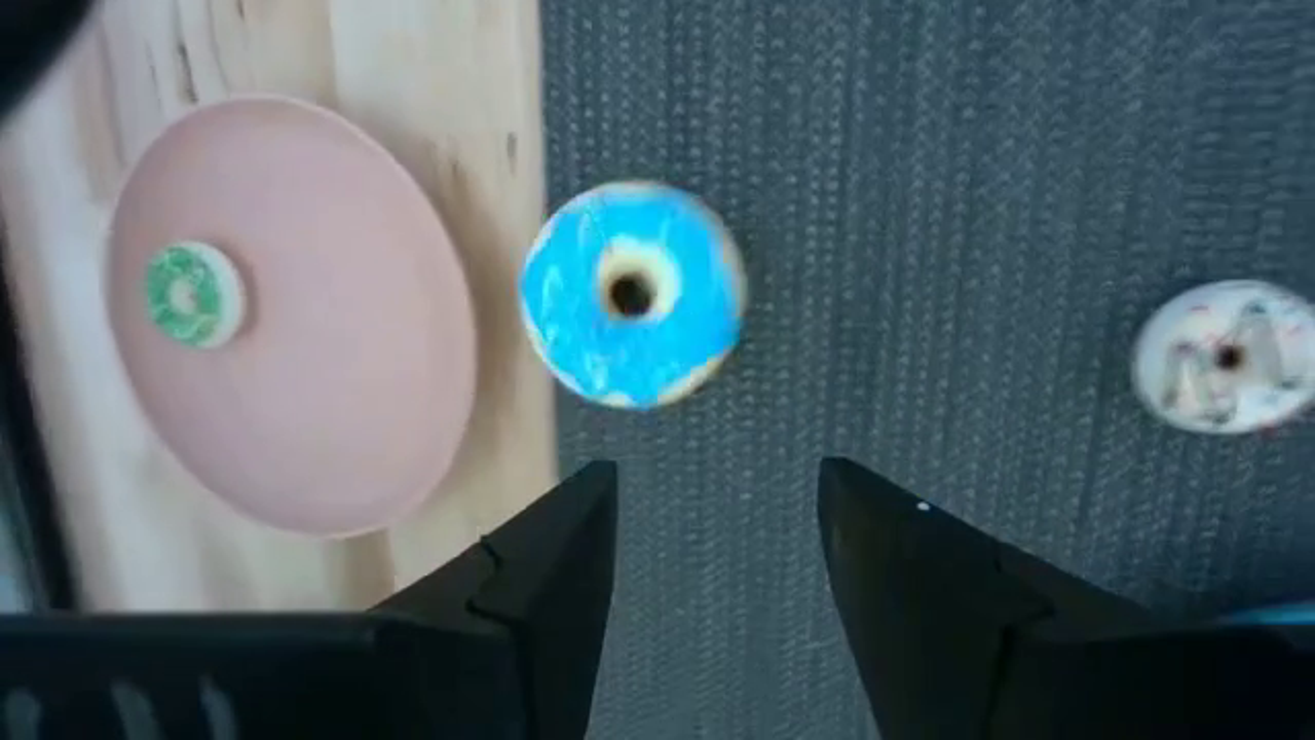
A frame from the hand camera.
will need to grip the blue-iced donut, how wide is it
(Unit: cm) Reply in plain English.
Probably around 8.1 cm.
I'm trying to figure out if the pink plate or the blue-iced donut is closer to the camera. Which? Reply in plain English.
The nearer one is the blue-iced donut.
